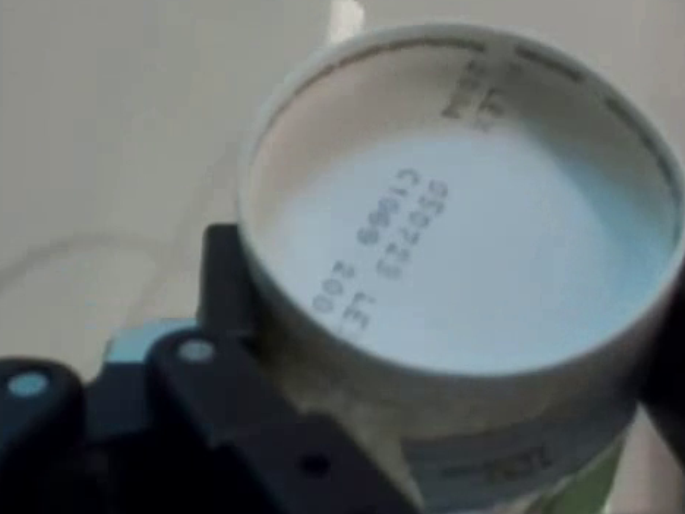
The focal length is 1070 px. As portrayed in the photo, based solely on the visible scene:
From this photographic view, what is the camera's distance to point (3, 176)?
42.2 cm

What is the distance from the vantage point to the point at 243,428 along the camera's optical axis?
0.341ft

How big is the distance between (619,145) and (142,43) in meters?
0.321

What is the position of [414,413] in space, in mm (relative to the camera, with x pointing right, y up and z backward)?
(9, -19, -137)

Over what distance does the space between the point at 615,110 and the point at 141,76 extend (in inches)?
12.43

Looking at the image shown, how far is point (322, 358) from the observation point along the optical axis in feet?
0.453

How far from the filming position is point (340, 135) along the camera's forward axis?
0.505 feet

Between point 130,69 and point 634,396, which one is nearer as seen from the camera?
point 634,396

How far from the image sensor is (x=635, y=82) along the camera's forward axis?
51.1 cm

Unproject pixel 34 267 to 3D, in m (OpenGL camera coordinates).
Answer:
(-0.124, -0.004, -0.425)

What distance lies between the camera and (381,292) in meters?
0.142

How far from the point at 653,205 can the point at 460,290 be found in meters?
0.029

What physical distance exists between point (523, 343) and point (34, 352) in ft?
1.063

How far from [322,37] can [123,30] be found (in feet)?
0.286

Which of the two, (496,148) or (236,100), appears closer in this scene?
(496,148)

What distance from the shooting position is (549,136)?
154 millimetres

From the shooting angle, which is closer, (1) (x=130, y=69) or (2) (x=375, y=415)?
(2) (x=375, y=415)

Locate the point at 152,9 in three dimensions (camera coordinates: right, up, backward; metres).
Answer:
(-0.080, 0.105, -0.442)

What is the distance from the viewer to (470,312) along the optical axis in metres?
0.140

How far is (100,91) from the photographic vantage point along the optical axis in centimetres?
43.4

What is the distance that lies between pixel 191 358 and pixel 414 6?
1.247 ft
